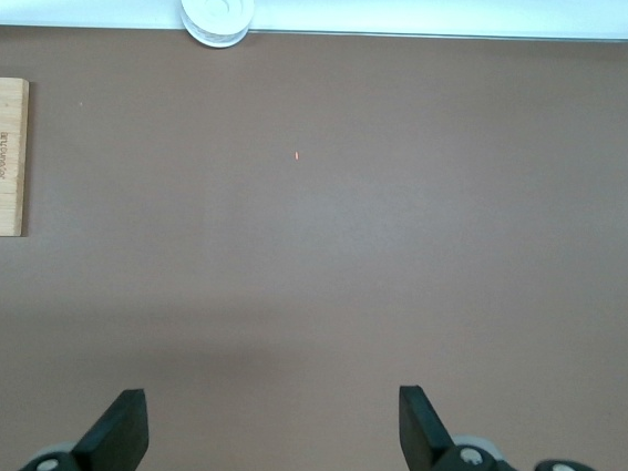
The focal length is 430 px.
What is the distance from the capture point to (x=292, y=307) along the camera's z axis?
25.43 inches

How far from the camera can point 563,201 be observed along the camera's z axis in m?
0.668

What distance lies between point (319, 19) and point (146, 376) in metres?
0.602

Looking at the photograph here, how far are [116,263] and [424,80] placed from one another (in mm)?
548

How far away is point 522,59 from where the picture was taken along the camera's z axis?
0.674m

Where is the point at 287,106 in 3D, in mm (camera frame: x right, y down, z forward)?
(-41, -196, 656)

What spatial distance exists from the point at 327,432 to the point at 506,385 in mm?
282

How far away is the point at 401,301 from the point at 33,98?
642 millimetres

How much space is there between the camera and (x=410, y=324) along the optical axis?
65.2 centimetres

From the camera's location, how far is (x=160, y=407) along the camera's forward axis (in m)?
0.632

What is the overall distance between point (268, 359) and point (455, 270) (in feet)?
1.030

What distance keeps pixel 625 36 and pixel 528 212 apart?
316mm

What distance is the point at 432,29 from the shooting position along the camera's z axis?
66.6 cm

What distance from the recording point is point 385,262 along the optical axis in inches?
25.75

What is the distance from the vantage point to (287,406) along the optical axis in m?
0.640

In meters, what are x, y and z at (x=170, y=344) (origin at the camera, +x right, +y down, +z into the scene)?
(-0.217, 0.164, 0.636)

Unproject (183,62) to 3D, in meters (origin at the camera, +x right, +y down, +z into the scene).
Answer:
(-0.201, -0.265, 0.652)

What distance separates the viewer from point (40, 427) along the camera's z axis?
0.624 meters
